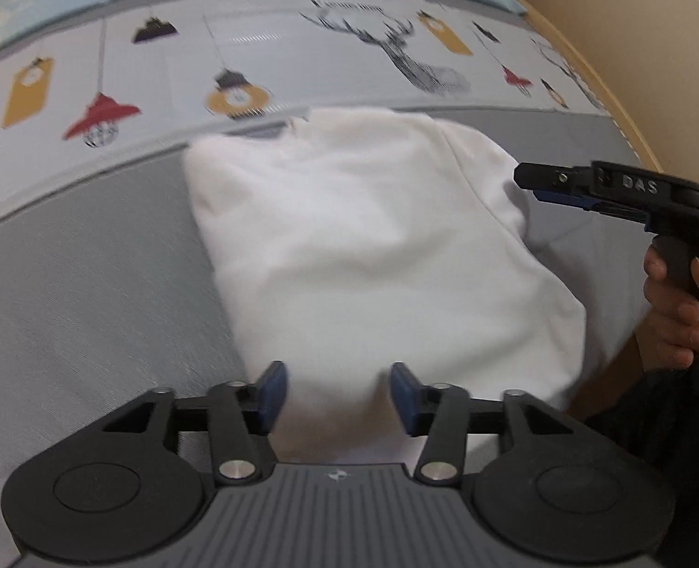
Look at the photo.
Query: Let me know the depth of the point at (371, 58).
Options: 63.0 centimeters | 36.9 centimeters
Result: 36.9 centimeters
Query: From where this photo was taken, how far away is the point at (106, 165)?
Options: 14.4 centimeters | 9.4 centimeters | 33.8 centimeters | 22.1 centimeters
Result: 22.1 centimeters
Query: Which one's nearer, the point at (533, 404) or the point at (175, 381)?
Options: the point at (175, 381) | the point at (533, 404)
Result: the point at (533, 404)
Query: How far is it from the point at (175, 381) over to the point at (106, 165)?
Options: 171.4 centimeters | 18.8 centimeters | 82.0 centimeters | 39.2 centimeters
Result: 18.8 centimeters
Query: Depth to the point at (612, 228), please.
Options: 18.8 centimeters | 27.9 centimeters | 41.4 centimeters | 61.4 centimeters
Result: 41.4 centimeters
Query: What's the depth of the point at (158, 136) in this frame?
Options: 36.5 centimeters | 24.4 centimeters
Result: 24.4 centimeters
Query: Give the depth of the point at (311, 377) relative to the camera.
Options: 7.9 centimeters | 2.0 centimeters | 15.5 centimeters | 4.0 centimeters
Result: 15.5 centimeters
